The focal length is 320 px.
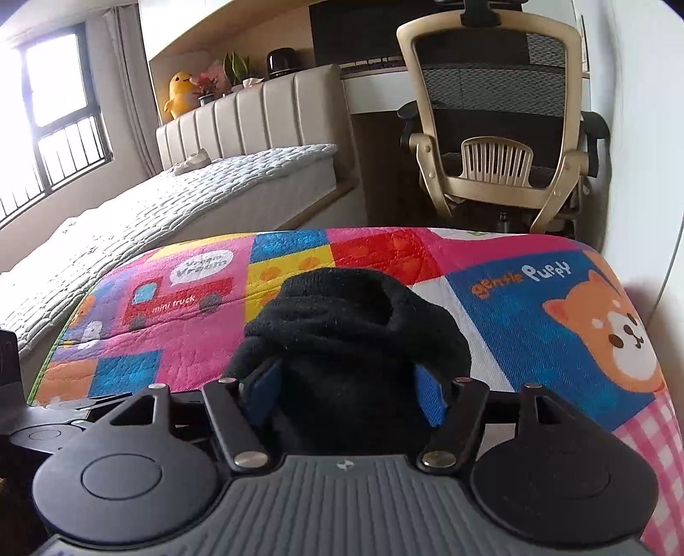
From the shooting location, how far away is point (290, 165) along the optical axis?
937mm

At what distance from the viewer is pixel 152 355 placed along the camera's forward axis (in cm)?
27.1

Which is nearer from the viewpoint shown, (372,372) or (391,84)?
(372,372)

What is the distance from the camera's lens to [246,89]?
45.98 inches

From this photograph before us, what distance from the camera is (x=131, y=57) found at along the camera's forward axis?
5.350 feet

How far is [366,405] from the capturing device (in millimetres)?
114

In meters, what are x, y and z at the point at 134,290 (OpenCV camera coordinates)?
(-0.278, -0.001, 0.353)

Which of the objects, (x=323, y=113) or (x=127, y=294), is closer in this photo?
(x=127, y=294)

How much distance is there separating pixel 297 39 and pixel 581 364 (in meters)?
1.915

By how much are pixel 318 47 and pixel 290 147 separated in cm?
62.8

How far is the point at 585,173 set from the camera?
1.869 ft

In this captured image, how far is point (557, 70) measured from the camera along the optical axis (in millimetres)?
465

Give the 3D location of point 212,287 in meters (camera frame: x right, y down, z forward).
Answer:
(-0.147, -0.005, 0.328)

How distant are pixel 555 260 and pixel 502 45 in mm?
564

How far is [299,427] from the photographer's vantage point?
11.4cm

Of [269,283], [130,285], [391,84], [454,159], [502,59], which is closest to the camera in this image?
[269,283]

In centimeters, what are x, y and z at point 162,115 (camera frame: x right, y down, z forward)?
(-119.9, -114.1, 159.6)

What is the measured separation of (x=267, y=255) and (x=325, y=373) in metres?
0.257

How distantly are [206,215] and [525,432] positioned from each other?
78.9 cm

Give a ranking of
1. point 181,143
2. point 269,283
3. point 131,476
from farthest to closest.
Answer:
point 181,143 → point 269,283 → point 131,476

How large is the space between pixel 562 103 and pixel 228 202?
868 mm

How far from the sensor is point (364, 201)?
1.321 metres

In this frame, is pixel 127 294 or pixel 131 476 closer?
pixel 131 476
